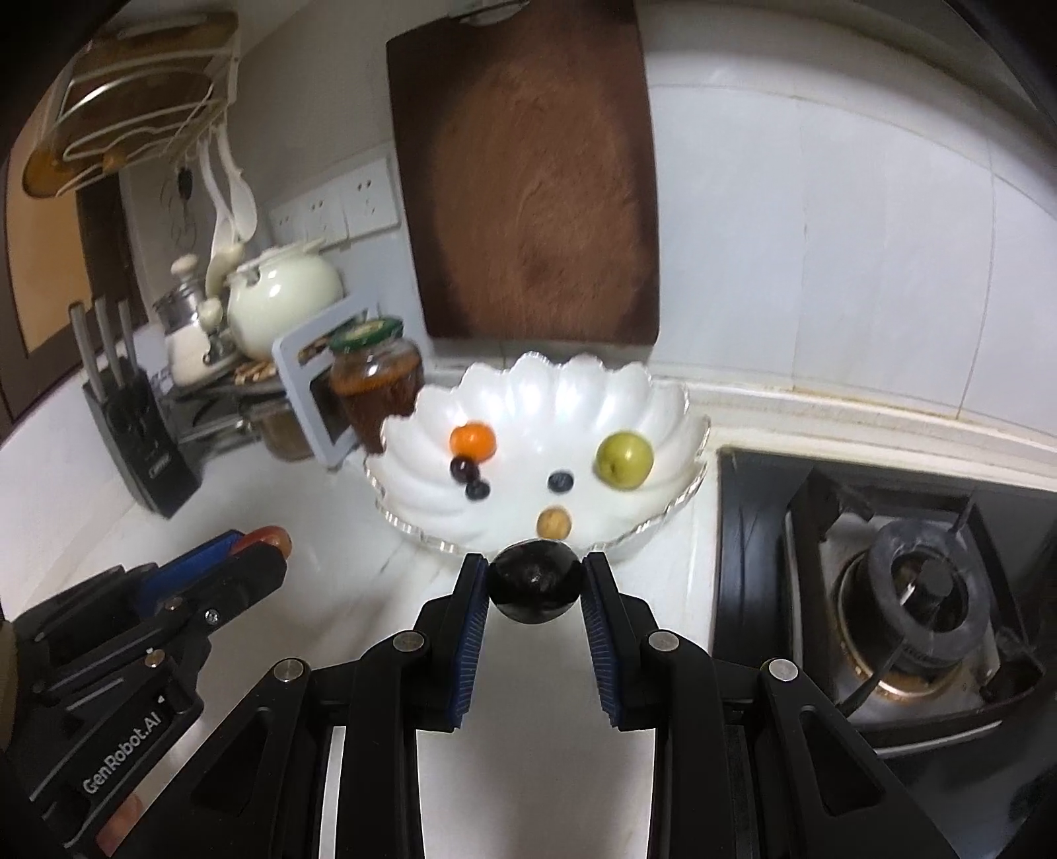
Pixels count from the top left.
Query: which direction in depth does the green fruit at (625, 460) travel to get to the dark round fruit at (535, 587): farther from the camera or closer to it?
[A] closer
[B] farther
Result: A
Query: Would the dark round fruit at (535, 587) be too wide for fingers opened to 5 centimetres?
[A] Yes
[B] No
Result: B
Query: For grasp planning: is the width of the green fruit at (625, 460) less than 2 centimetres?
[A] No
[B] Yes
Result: A
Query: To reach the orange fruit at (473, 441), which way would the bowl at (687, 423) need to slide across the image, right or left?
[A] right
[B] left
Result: B
